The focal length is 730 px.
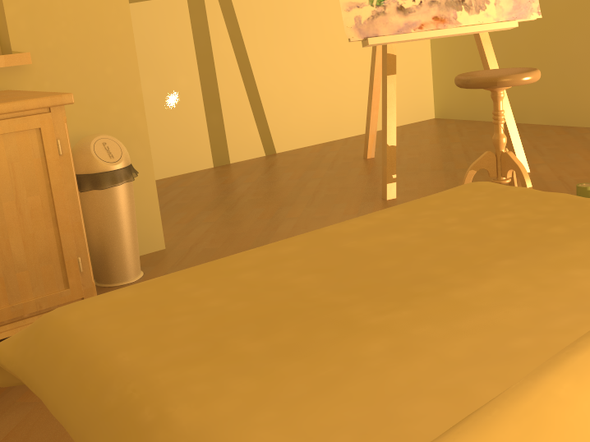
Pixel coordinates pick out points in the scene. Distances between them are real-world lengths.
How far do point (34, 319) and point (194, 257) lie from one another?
2.89 ft

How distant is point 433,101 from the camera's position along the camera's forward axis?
567 centimetres

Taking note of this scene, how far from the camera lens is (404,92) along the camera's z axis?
18.0ft

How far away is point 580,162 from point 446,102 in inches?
77.6

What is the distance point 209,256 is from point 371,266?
1641 mm

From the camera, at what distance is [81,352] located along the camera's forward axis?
3.43ft

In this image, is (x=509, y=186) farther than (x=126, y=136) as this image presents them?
No

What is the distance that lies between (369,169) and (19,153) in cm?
244

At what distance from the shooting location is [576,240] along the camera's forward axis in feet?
4.15

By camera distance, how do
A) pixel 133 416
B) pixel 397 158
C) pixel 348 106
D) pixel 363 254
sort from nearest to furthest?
pixel 133 416 → pixel 363 254 → pixel 397 158 → pixel 348 106

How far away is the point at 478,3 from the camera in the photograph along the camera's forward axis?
344cm

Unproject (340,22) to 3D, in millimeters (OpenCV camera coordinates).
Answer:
(319, -1385, 5037)

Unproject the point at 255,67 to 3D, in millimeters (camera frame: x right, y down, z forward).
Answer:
(-254, -998, 4705)

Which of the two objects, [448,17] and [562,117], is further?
[562,117]

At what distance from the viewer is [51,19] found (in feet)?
8.44

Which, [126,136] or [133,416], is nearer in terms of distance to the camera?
[133,416]

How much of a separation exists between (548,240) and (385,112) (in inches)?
84.9

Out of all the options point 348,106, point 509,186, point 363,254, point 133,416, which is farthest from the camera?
point 348,106

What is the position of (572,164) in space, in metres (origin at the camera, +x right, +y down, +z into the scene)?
(1.40, -0.28, 3.69)

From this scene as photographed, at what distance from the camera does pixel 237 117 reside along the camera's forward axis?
4.69 meters

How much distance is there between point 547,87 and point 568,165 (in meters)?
1.32

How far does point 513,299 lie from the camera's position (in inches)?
41.3

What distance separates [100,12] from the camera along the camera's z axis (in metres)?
2.67
